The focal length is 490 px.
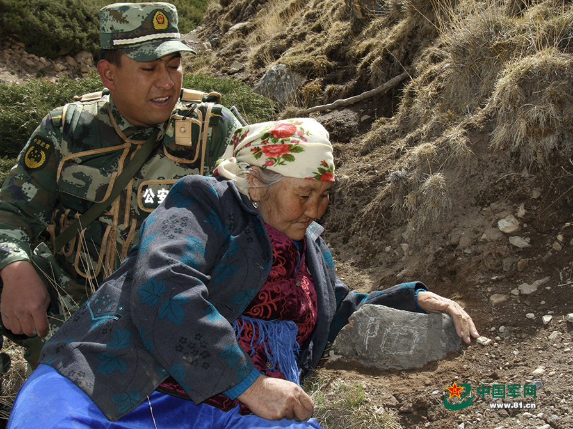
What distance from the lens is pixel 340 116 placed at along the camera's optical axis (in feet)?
17.6

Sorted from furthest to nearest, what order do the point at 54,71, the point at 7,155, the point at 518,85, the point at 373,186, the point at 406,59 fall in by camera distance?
the point at 54,71 > the point at 7,155 > the point at 406,59 > the point at 373,186 > the point at 518,85

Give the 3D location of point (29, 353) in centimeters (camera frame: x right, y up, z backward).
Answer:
(-156, -85, -294)

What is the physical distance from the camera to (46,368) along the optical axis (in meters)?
1.73

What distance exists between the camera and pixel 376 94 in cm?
538

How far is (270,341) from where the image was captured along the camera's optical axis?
6.75ft

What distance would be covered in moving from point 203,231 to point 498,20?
327cm

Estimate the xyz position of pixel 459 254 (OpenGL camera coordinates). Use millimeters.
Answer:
(1129, -263, -3172)

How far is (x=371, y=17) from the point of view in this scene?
671 cm

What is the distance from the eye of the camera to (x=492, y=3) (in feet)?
14.0

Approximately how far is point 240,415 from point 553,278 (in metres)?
1.89

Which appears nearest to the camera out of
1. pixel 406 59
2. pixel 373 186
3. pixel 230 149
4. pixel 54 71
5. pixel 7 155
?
pixel 230 149

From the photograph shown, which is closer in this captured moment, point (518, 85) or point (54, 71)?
point (518, 85)

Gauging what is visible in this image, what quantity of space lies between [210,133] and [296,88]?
4.06 m

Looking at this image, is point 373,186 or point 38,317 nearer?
point 38,317

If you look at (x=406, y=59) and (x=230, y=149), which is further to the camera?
(x=406, y=59)

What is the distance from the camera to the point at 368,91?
5.58 meters

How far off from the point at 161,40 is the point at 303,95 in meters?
3.83

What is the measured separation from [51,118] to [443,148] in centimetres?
272

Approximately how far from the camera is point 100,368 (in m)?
1.71

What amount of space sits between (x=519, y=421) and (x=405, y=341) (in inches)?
25.2

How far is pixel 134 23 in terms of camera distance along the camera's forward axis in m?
2.85

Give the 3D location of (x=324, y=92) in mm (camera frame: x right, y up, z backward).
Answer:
(492, 1566, -6216)
